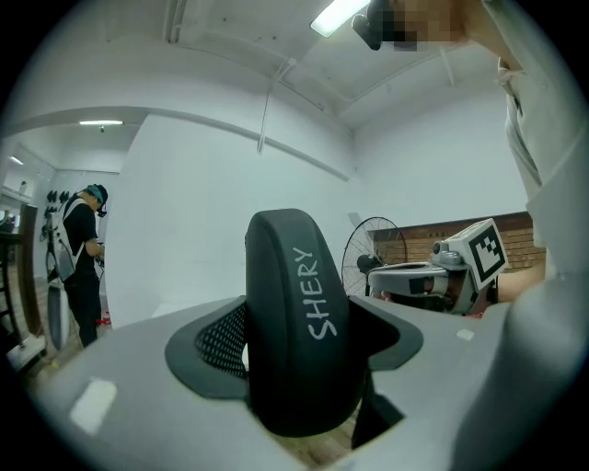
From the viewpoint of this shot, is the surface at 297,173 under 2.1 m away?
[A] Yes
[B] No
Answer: [A]
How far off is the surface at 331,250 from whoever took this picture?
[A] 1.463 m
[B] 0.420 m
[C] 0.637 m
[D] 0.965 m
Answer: [A]
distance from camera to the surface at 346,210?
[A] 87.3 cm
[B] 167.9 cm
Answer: [B]
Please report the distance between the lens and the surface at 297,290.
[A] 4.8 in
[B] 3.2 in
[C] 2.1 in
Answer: [B]
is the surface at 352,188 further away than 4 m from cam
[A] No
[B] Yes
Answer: [A]
